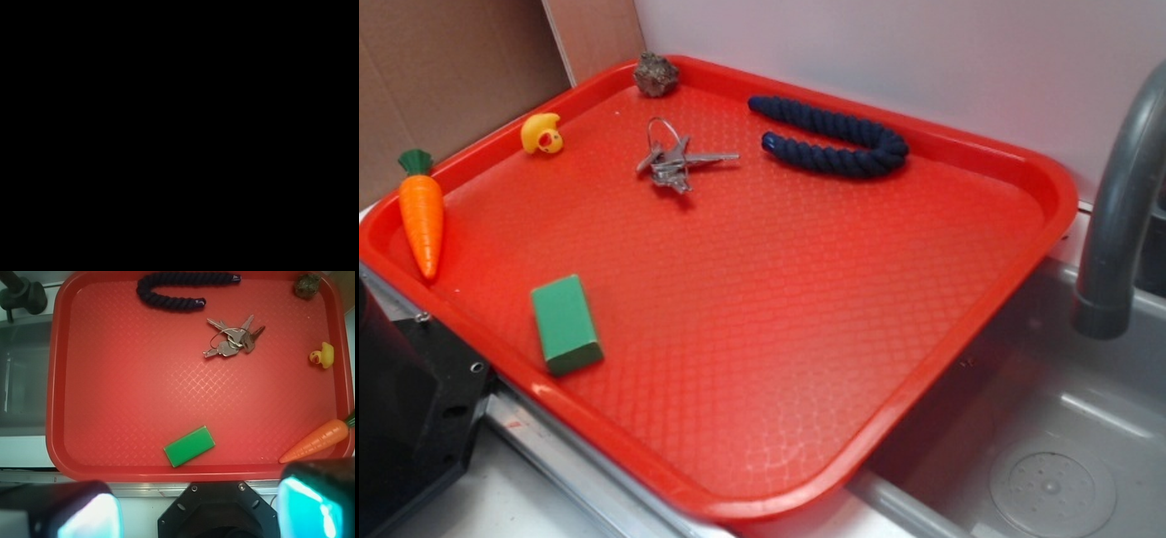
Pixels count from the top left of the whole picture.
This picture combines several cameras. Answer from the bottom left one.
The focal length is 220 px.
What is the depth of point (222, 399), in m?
0.30
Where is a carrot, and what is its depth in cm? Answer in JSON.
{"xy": [323, 437], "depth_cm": 27.8}
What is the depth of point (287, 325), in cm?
31.2
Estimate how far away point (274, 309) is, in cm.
31.4
